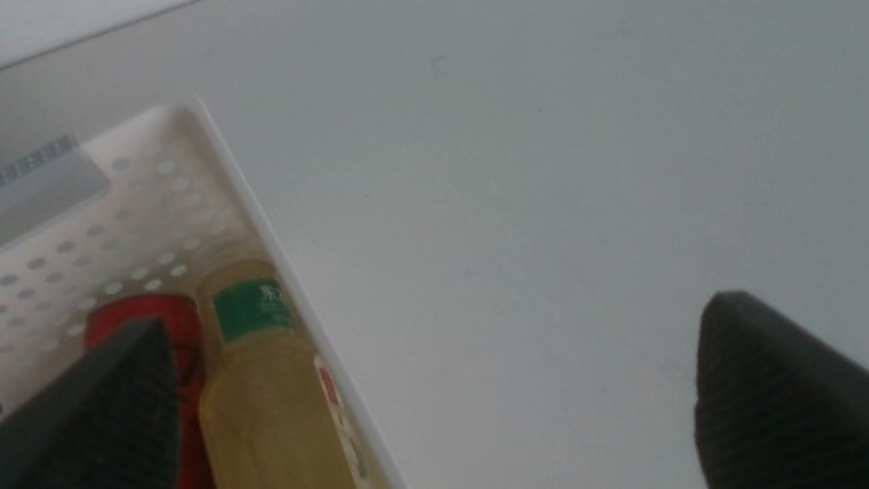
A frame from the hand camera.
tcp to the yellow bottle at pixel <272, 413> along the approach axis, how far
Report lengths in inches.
8.9 in
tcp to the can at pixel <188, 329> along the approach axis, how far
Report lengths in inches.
11.1 in
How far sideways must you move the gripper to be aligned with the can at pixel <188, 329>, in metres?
0.112 m left
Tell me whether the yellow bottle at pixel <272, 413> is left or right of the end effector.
left
